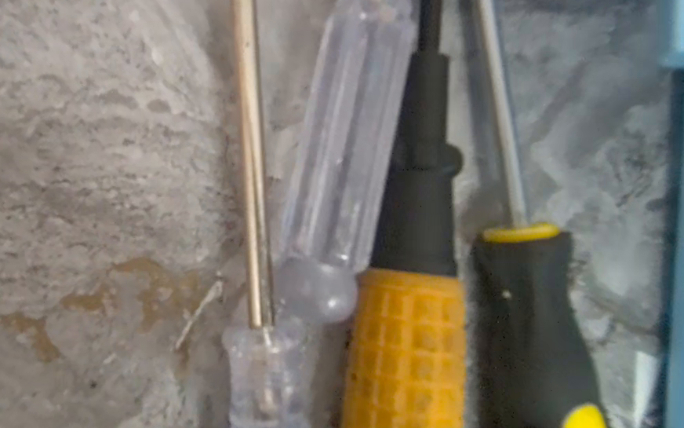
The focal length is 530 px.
Query: Using depth, how far is pixel (513, 104) from pixel (419, 143)?
Result: Around 3.8 cm.
Query: Which one is less deep in the scene, pixel (620, 294) or pixel (20, 366)?
Result: Pixel (20, 366).
Query: Checking: how far is pixel (358, 162) from my camera right now?
Result: Around 10.6 cm.
Query: Which is the more distant of pixel (558, 349) and pixel (60, 328)?
Result: Pixel (558, 349).
Query: Which would the camera see as farther away: pixel (513, 104) or pixel (419, 143)?
Result: Pixel (513, 104).
